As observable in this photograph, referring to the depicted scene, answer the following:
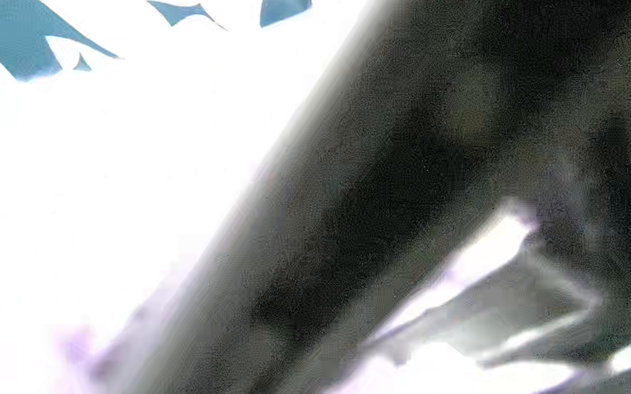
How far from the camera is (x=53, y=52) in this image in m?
0.60

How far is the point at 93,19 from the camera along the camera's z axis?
1.997 feet

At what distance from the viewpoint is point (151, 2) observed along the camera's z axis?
2.108 ft

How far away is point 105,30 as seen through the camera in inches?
24.51

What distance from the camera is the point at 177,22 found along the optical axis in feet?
2.23

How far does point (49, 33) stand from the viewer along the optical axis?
23.25 inches
